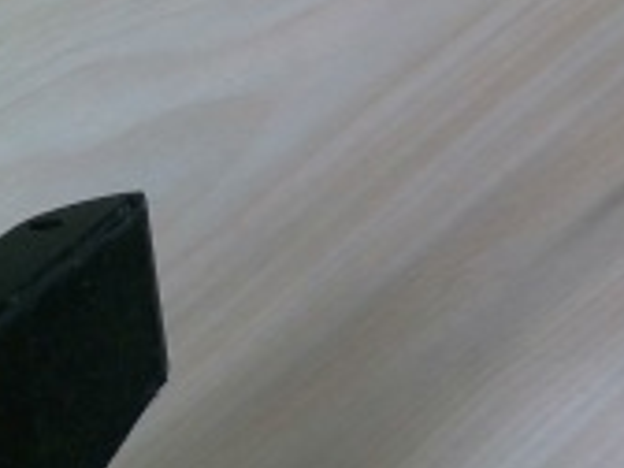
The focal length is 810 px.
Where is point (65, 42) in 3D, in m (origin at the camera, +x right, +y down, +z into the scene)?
(-0.052, -0.042, 0.194)

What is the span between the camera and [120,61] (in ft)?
0.635

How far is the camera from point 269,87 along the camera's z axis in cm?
19.4

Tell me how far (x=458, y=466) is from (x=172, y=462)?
0.059m

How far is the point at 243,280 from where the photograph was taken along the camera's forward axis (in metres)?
0.184

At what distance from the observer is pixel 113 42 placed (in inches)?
7.66

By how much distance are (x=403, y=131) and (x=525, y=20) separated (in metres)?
0.046

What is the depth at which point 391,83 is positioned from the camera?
0.195 m

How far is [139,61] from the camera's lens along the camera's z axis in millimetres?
194

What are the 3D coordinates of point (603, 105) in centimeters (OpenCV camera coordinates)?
(7.4, -3.3, 19.7)

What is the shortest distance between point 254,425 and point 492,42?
0.107 meters

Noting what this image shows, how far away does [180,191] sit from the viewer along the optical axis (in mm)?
188

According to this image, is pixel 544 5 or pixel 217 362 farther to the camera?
pixel 544 5

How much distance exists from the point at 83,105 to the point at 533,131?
103 mm

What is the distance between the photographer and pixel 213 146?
0.190 metres

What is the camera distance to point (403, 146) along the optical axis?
0.192 metres

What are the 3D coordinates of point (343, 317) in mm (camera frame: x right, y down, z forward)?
(8, 18, 182)
